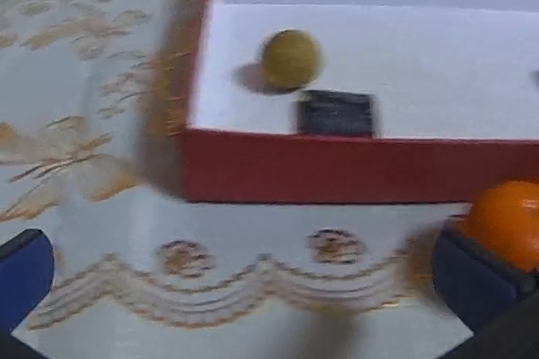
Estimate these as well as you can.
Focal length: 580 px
camera fixed. does the red box at x=477, y=165 move left or right to get centred horizontally?

left

Horizontally in the photo, is the path from the red box at x=477, y=165 to the small dark packet to the right or to the left?

left

If the robot picked up the red box at x=477, y=165, would it need to carry it left or right to reach the yellowish round fruit at x=292, y=61?

left

In the robot's view, is the yellowish round fruit at x=292, y=61 wider than 2 inches? Answer yes or no.

No

To get to the yellowish round fruit at x=292, y=61, what vertical direction in the photo does the red box at x=477, y=165 need to move in?

up

